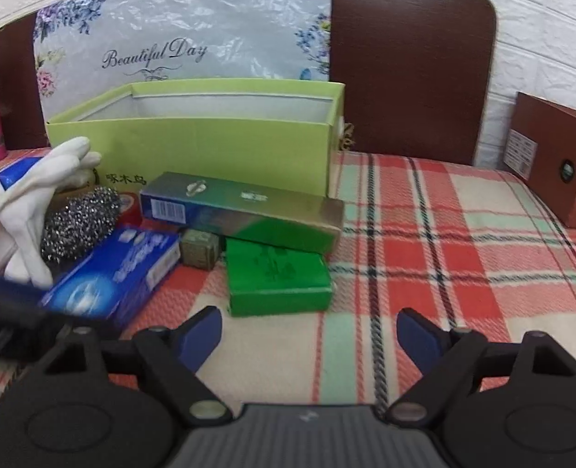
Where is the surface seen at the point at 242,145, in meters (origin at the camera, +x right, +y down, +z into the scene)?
(-0.034, -0.064, 0.242)

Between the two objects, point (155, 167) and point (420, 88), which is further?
point (420, 88)

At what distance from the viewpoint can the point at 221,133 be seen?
0.24 meters

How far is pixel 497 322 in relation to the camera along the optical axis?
0.19 m

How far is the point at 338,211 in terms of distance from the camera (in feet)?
0.75

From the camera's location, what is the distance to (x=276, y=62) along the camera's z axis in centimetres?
38.6

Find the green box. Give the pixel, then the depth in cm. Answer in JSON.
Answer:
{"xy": [277, 282], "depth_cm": 20.1}

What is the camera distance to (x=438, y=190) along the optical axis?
0.32m

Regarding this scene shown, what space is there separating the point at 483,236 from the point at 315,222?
0.528 feet

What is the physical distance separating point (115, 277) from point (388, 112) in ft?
1.18

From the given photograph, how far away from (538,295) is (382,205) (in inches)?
6.36

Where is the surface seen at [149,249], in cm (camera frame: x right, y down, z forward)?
(-9.5, 1.1, 22.0)

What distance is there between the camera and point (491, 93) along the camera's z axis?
37.7 cm

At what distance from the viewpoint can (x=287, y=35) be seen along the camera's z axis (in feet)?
1.20

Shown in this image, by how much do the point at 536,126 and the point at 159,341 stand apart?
43.5 centimetres

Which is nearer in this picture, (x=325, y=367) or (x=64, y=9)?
(x=325, y=367)

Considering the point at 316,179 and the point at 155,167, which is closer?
the point at 316,179

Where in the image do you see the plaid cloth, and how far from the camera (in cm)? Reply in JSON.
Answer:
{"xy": [467, 252], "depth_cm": 25.0}

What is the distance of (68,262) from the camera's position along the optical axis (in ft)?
0.67
